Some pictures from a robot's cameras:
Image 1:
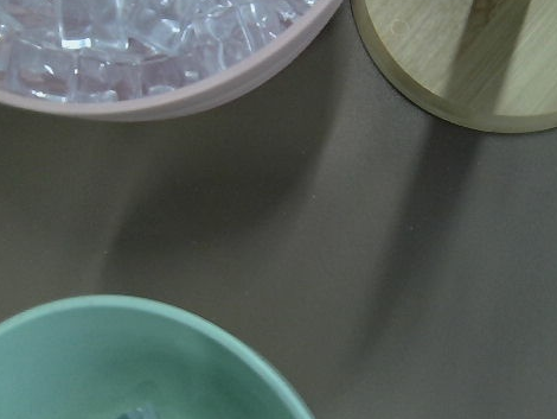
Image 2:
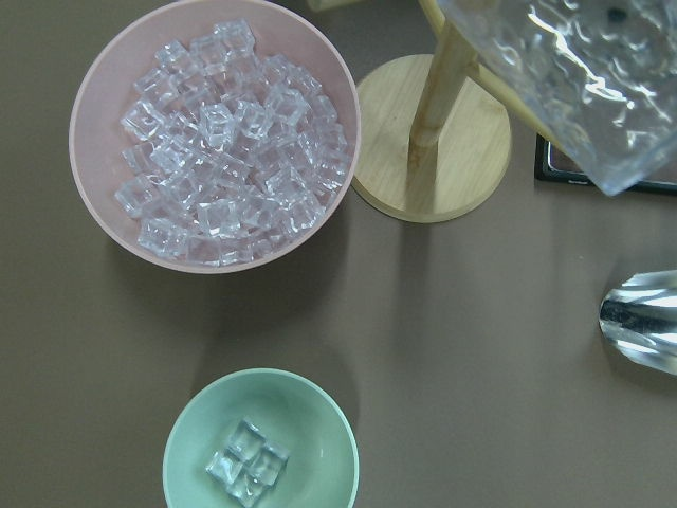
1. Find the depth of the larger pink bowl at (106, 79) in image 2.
35.0cm
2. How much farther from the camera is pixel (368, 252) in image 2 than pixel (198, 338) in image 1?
23.3cm
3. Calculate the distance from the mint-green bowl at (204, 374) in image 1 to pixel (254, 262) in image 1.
8.0cm
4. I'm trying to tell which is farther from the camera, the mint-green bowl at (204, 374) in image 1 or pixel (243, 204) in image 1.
Pixel (243, 204) in image 1
